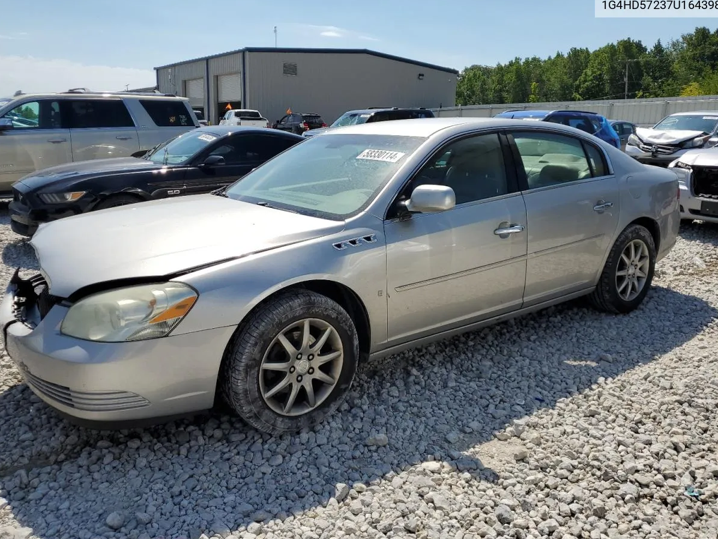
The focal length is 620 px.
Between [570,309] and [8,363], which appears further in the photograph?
[570,309]

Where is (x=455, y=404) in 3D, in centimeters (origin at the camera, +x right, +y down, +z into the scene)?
(56, 78, 359)

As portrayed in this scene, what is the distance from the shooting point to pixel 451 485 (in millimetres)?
2825

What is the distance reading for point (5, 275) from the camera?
6.17 metres

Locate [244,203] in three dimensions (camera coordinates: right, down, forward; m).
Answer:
(-0.73, -0.42, 3.91)

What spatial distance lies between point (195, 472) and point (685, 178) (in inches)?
292

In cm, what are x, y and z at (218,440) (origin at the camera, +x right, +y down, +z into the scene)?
(-73, 88, 317)

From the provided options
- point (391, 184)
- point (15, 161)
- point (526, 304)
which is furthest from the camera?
point (15, 161)

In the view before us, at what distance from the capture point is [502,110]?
1418 inches

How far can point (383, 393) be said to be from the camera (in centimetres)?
368

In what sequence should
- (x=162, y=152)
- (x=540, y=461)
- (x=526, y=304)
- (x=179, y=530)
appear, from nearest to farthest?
(x=179, y=530) < (x=540, y=461) < (x=526, y=304) < (x=162, y=152)

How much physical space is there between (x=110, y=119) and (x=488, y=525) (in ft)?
30.7

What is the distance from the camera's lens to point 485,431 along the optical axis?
330cm

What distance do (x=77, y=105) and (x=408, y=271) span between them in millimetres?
8373

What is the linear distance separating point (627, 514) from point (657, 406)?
1.08 metres

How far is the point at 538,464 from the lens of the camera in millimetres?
2977

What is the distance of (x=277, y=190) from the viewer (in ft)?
13.2

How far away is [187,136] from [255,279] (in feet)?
18.8

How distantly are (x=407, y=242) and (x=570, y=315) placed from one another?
220 centimetres

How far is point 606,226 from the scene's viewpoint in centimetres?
468

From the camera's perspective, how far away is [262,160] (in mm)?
8170

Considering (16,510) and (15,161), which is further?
(15,161)

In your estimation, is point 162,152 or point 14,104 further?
point 14,104
